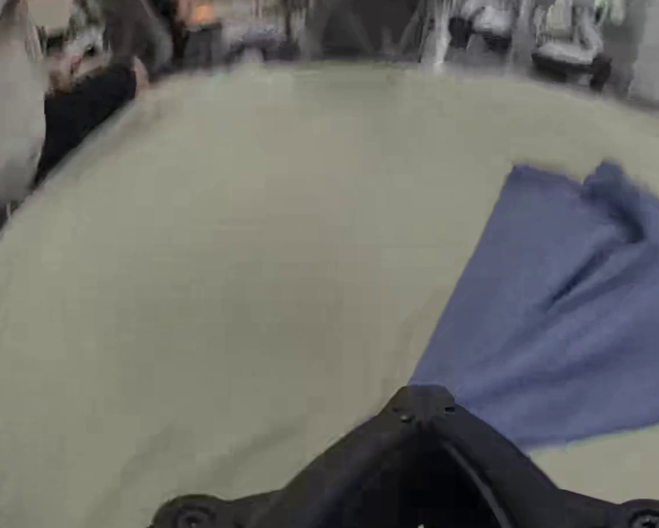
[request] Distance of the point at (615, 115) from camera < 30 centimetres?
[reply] no
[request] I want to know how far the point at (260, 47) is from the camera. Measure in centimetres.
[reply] 130.0 centimetres
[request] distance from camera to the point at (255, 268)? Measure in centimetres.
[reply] 34.2 centimetres
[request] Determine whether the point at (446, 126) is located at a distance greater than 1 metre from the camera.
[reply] no
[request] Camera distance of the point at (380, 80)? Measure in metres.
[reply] 0.703 metres
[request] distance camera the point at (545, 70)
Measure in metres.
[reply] 2.026 metres
